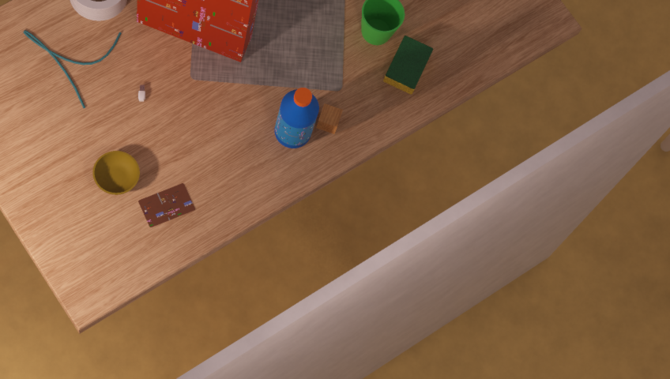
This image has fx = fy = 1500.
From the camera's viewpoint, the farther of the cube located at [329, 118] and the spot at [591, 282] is the spot at [591, 282].
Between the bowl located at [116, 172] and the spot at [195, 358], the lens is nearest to the bowl located at [116, 172].
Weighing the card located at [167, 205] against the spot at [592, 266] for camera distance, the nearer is the card located at [167, 205].
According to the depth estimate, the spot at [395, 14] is 2.73 m from the camera.
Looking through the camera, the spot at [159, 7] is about 2.62 m away.
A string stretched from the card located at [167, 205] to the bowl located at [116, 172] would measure 0.11 m.
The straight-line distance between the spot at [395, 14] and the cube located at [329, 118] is 0.24 m.
